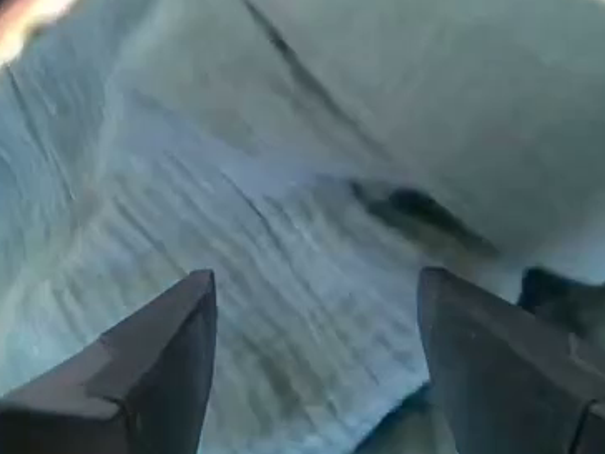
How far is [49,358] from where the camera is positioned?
17.3 centimetres

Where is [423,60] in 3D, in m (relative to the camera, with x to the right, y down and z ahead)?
(0.029, -0.040, 0.131)

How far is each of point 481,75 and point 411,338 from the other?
6.3 cm

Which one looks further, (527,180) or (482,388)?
(527,180)

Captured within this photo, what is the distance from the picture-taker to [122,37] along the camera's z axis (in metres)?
0.229

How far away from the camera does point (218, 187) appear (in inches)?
6.55

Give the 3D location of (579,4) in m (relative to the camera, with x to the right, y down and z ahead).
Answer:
(0.061, -0.049, 0.120)

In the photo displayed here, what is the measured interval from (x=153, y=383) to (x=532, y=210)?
0.089 m

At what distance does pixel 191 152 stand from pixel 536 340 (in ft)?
0.407

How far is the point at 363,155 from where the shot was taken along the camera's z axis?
0.137 meters

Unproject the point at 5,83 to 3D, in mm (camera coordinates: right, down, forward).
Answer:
(-145, -70, 252)

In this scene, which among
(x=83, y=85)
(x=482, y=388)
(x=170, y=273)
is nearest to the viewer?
(x=482, y=388)

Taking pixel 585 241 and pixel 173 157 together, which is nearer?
pixel 585 241

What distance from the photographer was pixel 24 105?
0.246 metres

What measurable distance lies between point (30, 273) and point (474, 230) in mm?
179

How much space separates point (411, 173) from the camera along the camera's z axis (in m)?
0.128

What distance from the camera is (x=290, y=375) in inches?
5.45

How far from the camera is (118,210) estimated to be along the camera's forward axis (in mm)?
179

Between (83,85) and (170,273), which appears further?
(83,85)

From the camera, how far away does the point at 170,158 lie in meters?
0.177

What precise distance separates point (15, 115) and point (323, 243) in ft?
0.604

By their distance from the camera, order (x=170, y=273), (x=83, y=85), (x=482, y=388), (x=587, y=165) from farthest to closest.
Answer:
(x=83, y=85), (x=170, y=273), (x=587, y=165), (x=482, y=388)

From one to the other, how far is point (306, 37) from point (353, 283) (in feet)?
0.226
